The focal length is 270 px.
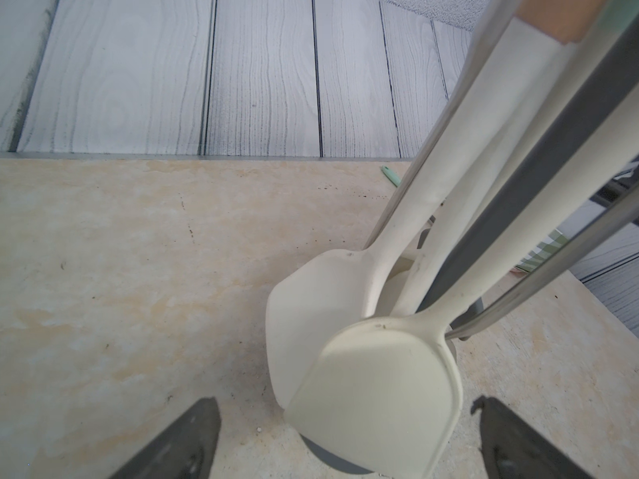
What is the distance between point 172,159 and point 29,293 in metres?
0.243

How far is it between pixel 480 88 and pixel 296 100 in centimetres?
45.4

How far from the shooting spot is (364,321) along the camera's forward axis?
145mm

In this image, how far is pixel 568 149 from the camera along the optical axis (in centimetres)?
7.4

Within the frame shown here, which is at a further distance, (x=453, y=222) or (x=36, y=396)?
(x=36, y=396)

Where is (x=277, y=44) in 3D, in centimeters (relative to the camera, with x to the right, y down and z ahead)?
(-6.1, -27.8, 43.2)

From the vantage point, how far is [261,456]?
226 mm

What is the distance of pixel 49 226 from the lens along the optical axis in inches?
12.63

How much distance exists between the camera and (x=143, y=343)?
0.263 metres

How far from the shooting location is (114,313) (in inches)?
10.84

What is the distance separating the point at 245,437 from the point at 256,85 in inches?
17.72

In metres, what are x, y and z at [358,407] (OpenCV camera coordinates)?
(0.023, 0.091, 0.149)

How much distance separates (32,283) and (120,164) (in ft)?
0.628

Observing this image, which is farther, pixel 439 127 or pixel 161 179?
pixel 161 179

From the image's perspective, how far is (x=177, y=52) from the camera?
38.9 cm

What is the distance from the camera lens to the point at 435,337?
0.425ft

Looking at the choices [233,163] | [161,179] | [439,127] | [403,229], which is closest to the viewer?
[439,127]
